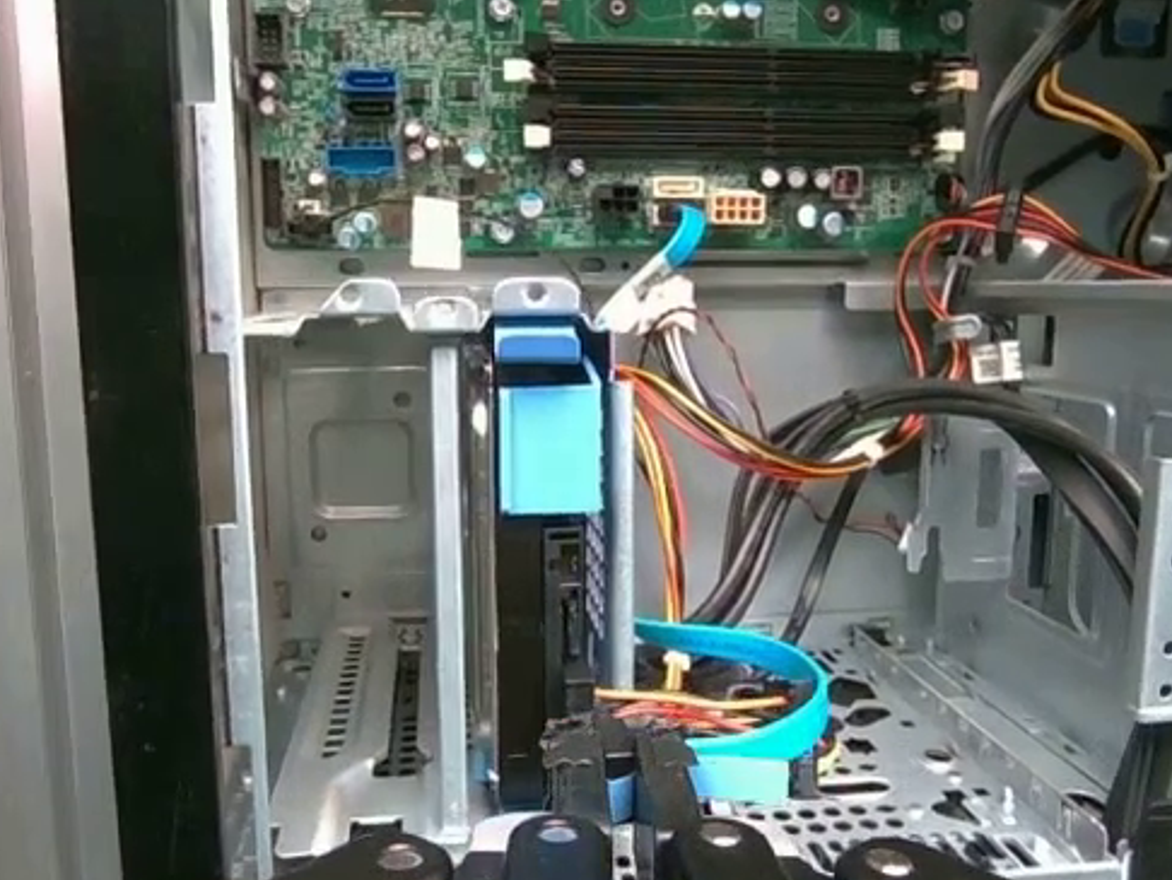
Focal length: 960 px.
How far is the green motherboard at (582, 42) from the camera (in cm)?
33.6
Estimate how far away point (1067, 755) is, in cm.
28.5
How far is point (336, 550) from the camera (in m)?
0.356
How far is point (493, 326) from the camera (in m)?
0.197
